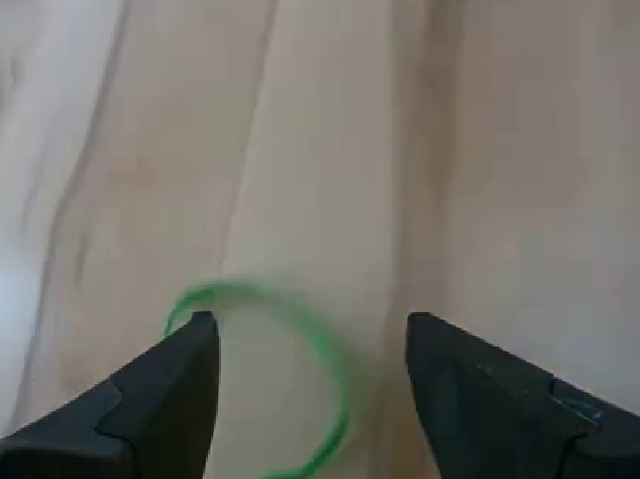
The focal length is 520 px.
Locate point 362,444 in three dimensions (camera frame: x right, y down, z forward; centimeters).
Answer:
(0.9, 4.6, 11.6)

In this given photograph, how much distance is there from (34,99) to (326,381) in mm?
135

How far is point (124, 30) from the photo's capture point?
0.167m

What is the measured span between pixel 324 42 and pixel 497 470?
0.393ft

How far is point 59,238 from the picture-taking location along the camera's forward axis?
0.147m

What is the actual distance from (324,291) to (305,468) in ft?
0.135

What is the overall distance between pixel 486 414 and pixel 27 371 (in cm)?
12.1

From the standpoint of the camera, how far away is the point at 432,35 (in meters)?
0.144

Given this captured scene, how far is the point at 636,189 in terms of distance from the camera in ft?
0.402

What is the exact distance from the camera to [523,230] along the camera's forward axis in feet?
0.407

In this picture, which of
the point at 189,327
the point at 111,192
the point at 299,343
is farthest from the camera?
the point at 111,192

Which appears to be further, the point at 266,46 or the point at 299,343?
the point at 266,46

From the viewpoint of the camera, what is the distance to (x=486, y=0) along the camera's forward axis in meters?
0.145

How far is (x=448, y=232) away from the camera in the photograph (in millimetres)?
127

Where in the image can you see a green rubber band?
[286, 371]

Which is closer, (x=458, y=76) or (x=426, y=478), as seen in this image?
(x=426, y=478)

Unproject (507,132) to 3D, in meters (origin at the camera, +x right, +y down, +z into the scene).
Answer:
(0.046, -0.026, 0.132)

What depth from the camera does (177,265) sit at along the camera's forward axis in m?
0.137
